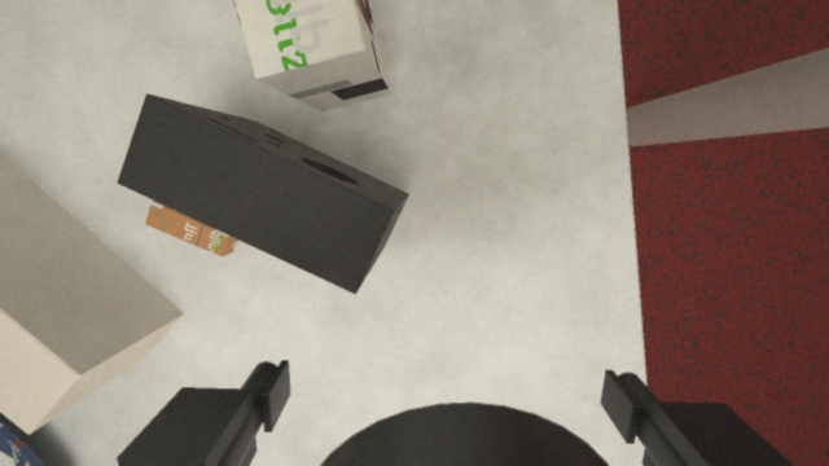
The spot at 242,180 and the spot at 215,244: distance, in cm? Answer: 11
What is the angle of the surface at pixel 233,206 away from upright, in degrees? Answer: 90
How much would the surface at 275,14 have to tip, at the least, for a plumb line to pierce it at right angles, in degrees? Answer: 0
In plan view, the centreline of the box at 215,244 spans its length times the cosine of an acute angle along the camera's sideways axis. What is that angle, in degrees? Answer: 23
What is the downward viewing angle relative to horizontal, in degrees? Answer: 80
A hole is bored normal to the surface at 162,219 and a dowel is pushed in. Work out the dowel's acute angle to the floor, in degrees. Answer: 90
